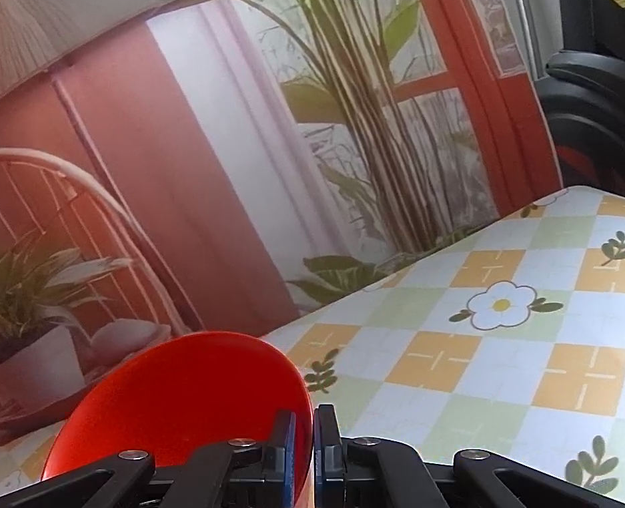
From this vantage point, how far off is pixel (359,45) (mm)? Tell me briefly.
The depth of pixel (359,45) is 522 millimetres.
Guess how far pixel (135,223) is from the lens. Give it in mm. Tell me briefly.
The camera is separated from pixel (135,223) by 533 millimetres.
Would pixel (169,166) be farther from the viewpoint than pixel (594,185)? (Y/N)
N
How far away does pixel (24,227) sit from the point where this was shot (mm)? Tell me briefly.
The z-distance from the camera to pixel (24,227) is 490 millimetres.
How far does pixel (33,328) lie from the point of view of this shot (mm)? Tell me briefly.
Judging by eye, pixel (33,328) is 542 millimetres from the camera.
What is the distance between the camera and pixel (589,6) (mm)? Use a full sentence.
In this image, the depth of pixel (589,6) is roughly 525 millimetres.
